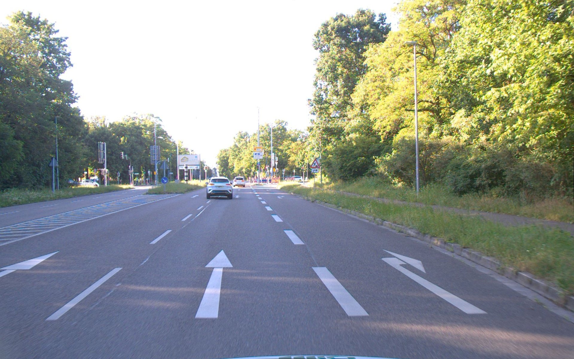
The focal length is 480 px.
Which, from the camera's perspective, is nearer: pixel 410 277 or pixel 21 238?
pixel 410 277

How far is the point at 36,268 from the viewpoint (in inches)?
325

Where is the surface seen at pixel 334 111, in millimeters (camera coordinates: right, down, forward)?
(5354, -7643, 59809)

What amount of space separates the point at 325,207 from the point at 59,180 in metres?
43.4

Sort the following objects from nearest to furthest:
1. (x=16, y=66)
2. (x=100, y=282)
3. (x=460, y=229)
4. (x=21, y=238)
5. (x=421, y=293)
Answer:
1. (x=421, y=293)
2. (x=100, y=282)
3. (x=460, y=229)
4. (x=21, y=238)
5. (x=16, y=66)

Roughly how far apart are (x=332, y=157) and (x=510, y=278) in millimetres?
43371

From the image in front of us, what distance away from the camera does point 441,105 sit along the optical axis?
3554cm

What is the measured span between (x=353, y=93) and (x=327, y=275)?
4653 centimetres

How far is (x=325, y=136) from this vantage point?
59.9 metres

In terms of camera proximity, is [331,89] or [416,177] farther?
[331,89]

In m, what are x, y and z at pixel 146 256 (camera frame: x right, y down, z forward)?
(-2.86, 1.49, 9.48)

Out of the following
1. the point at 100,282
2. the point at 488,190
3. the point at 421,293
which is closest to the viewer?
the point at 421,293

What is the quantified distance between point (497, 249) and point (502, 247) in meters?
0.11

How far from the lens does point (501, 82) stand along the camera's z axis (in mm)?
19439

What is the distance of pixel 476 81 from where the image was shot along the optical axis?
18.9 meters

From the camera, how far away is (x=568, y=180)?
54.1 feet

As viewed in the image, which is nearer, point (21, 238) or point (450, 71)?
point (21, 238)

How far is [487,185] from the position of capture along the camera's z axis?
847 inches

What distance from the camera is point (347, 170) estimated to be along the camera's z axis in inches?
1992

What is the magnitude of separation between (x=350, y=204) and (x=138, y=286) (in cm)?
1664

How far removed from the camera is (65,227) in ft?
49.0

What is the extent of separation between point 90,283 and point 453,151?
23.7 meters

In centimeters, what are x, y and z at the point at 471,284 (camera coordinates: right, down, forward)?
(270, 154, 725)
